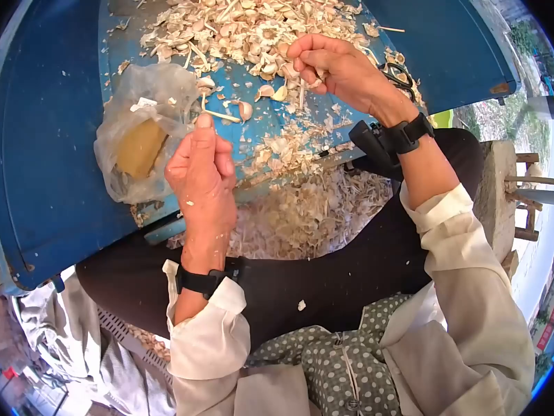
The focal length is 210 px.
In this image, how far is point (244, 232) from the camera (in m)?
0.552

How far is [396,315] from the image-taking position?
25.2cm

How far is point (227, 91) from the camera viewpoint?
28.9cm

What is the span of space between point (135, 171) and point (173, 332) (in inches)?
8.52

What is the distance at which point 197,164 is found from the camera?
0.549 ft

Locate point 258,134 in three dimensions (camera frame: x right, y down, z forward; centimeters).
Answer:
(-2.6, -10.8, 30.1)

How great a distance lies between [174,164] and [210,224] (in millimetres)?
70

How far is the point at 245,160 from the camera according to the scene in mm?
302

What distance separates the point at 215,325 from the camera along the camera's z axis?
195 mm

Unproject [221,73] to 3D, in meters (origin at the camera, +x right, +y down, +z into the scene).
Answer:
(-0.087, -0.216, 0.284)

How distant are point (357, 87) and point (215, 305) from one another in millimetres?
267

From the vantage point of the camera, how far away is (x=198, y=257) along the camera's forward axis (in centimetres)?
19.5

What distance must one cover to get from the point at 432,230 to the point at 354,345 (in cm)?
17.2

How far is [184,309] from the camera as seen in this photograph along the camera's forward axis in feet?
0.674

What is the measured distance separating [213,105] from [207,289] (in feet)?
0.852

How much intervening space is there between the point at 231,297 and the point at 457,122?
1359mm

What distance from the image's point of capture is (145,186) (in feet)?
0.846

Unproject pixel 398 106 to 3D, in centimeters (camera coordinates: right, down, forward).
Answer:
(13.1, -10.7, 18.1)
